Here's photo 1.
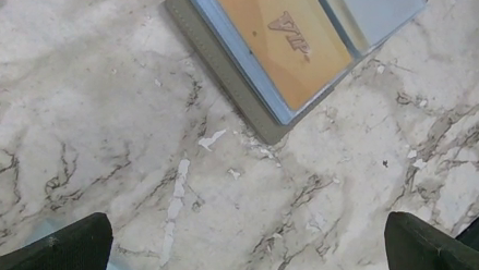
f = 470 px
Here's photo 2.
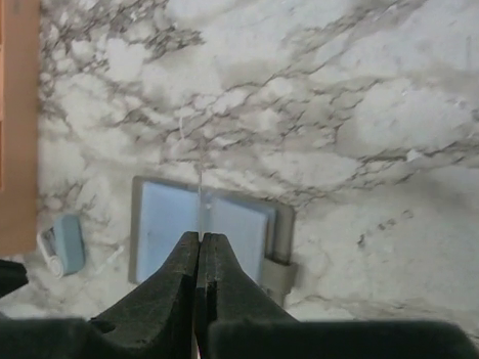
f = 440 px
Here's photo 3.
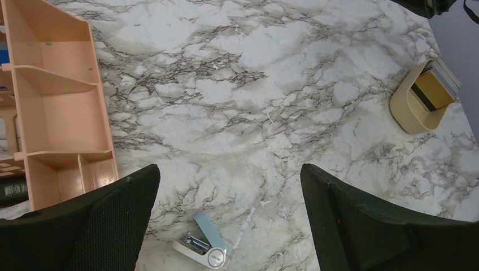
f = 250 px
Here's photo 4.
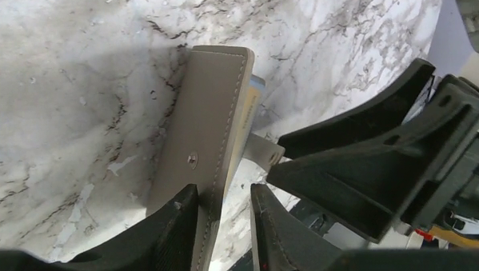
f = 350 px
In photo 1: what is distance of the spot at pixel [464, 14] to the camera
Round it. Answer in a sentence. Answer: From where the picture was taken, the spot at pixel [464, 14] is about 35 centimetres away.
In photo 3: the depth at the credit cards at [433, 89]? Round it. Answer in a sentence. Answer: The estimated depth of the credit cards at [433, 89] from the camera is 52 centimetres.
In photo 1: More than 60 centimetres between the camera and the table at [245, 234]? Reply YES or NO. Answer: NO
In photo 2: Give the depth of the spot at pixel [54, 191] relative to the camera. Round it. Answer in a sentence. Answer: From where the picture was taken, the spot at pixel [54, 191] is about 51 centimetres away.
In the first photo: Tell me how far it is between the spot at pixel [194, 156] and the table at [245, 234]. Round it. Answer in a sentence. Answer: The distance from the spot at pixel [194, 156] to the table at [245, 234] is 6 centimetres.
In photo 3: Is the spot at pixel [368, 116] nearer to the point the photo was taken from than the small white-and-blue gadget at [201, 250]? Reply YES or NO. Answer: NO
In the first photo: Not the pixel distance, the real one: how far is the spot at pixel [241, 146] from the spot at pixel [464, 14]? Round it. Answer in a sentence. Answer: The spot at pixel [241, 146] and the spot at pixel [464, 14] sit about 20 centimetres from each other.
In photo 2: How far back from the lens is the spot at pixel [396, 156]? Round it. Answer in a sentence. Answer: Relative to the camera, the spot at pixel [396, 156] sits at a depth of 28 centimetres.
